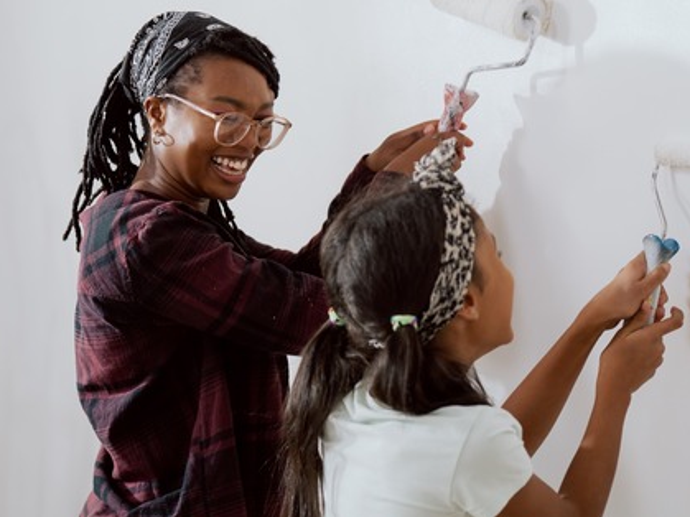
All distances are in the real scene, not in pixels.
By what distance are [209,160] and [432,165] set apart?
343 millimetres

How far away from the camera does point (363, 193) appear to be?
140cm

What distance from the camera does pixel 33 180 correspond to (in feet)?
8.21

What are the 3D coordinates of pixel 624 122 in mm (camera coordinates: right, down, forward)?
(279, -135, 1333)

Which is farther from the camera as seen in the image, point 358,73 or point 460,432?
point 358,73

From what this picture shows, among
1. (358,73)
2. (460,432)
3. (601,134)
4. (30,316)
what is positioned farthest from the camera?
(30,316)

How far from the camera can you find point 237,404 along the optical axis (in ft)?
4.93

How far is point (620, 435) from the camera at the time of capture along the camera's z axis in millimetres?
1242

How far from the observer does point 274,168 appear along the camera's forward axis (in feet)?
6.17

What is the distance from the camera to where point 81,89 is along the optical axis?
2297mm

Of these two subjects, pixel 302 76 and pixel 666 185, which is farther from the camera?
pixel 302 76

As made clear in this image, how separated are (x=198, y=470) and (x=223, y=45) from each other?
47 centimetres

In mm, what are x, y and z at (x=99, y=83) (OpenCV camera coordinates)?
(-414, -296, 2230)

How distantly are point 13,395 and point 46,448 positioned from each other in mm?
206

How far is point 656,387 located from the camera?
4.38 ft

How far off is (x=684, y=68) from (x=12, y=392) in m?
1.83

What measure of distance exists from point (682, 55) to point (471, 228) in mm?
273

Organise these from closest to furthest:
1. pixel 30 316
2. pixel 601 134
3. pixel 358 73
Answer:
pixel 601 134 → pixel 358 73 → pixel 30 316

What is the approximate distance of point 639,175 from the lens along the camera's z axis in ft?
4.35

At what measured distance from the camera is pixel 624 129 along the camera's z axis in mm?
1335

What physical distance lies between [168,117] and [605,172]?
1.58ft

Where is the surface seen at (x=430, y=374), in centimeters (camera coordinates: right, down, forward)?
(8, 10, 117)

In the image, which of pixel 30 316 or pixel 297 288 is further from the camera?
pixel 30 316
